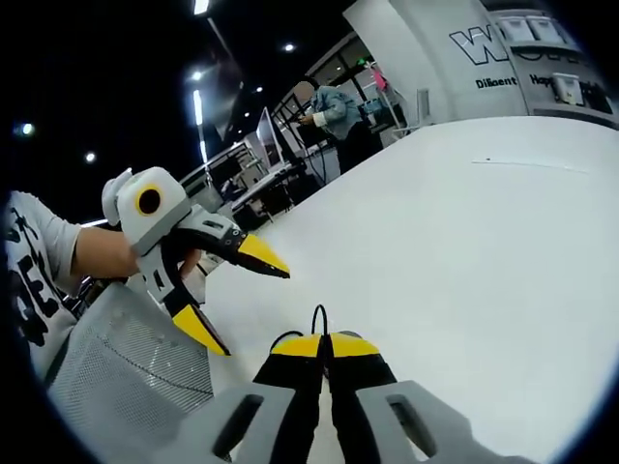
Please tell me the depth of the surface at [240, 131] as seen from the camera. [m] 4.304 m
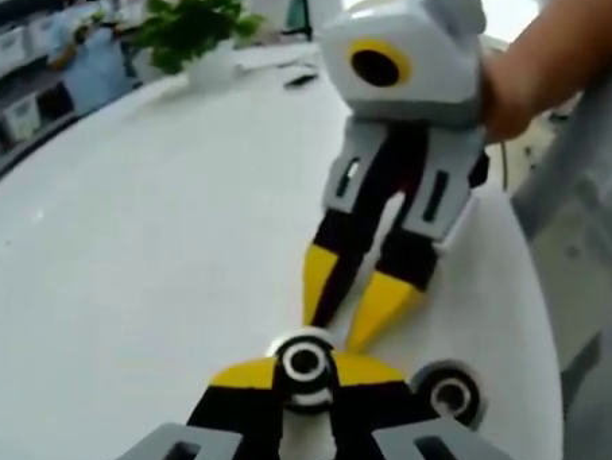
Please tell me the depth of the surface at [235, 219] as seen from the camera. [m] 0.237 m
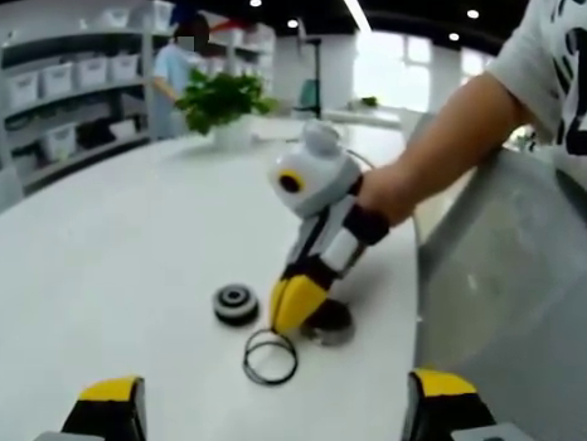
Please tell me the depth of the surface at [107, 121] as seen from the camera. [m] 2.006 m
